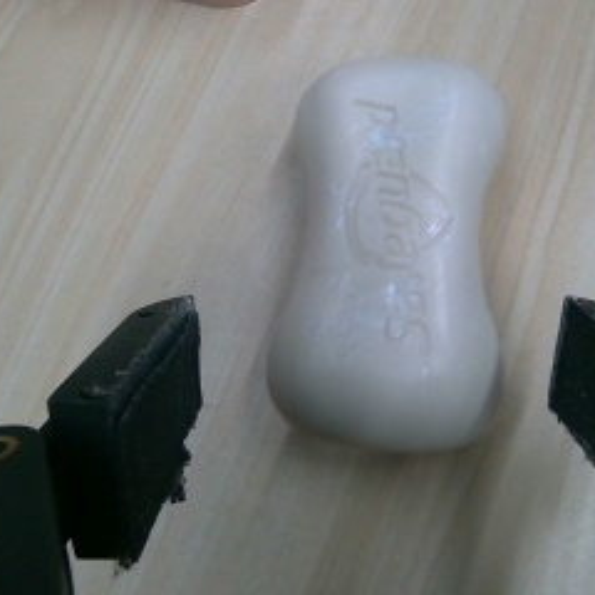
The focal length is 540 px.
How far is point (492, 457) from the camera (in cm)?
13.0
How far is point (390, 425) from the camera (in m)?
0.109
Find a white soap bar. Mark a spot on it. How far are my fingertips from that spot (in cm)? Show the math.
Where the fingertips would meet: pixel (375, 333), depth ≈ 11.4 cm
White soap bar: pixel (385, 353), depth ≈ 10.7 cm
Ahead = object depth − fingertip depth = 10.7 − 11.4 = -0.7 cm
Right of the fingertips ≈ 0.1 cm
Down from the fingertips ≈ 0.4 cm
Distance = √(ahead² + right² + down²) = √((-0.7)² + 0.1² + 0.4²) = 0.8 cm
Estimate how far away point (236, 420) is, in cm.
13.9
